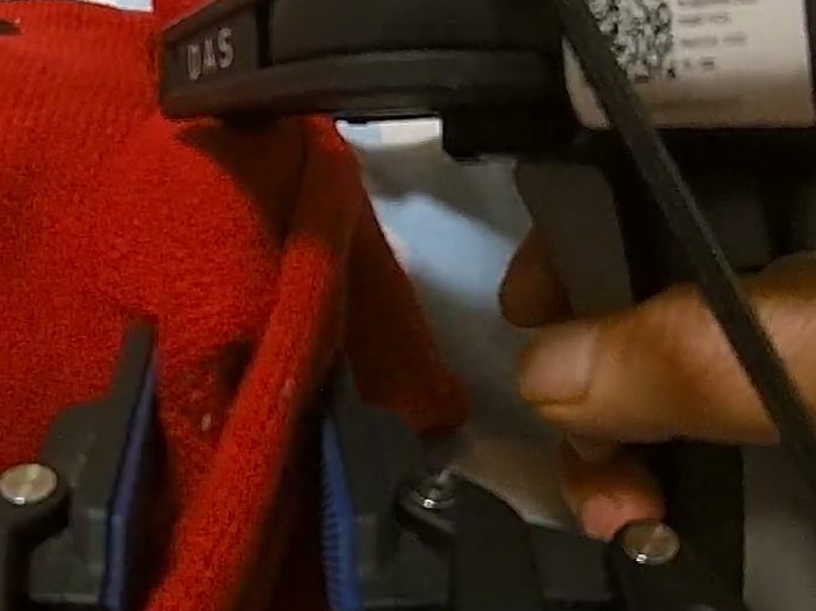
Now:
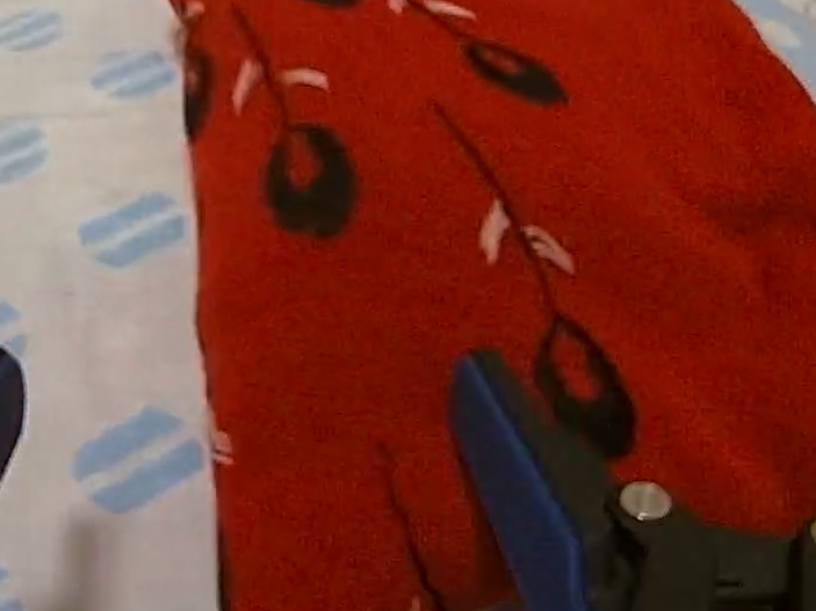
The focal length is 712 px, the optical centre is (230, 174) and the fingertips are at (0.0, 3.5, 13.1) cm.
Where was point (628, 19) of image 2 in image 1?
[86, 53]
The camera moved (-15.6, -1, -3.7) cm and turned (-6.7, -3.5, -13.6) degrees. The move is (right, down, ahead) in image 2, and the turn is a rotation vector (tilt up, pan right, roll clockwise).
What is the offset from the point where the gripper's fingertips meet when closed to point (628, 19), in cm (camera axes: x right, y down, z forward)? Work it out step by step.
In image 1: (86, 53)
Lens distortion: too large to triangulate
Depth by eye ≈ 19.9 cm
Right of the camera ≈ 12.8 cm
Down from the camera ≈ -5.0 cm
From the fingertips = (right, down, depth) - fingertips = (12.8, -5.0, 19.9) - (0.0, 3.5, 13.1) = (12.8, -8.5, 6.8) cm
If I closed now, would that point be between the fingertips? no
